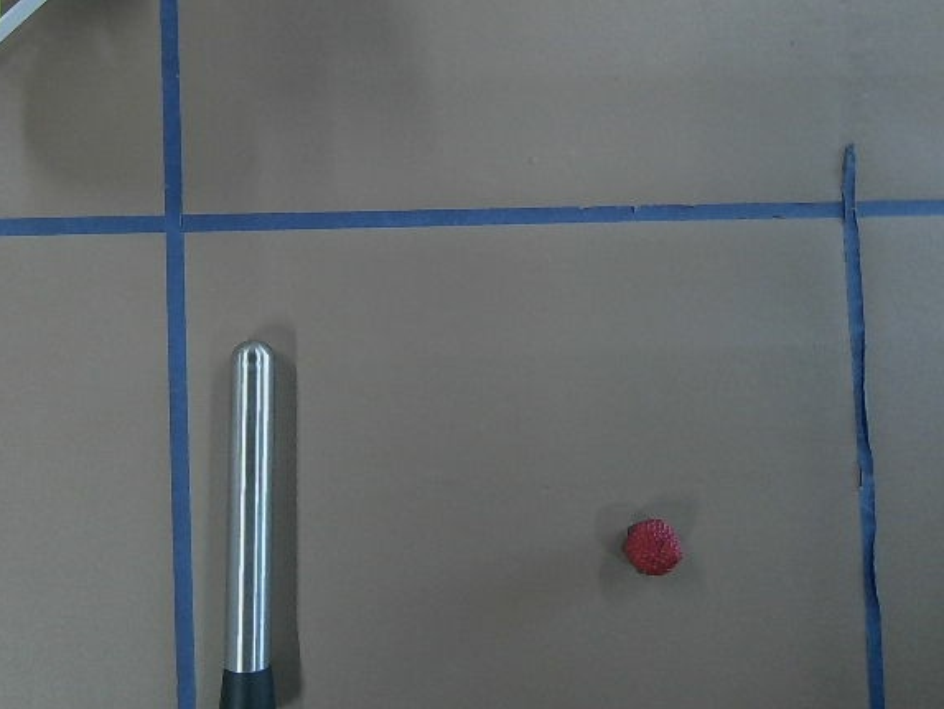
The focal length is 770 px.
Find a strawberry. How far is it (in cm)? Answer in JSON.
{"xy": [649, 544], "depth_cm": 41.9}
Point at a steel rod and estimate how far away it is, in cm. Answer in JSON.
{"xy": [247, 531], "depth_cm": 40.8}
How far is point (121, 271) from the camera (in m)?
0.424
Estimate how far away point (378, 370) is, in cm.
43.5
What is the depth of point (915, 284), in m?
0.466
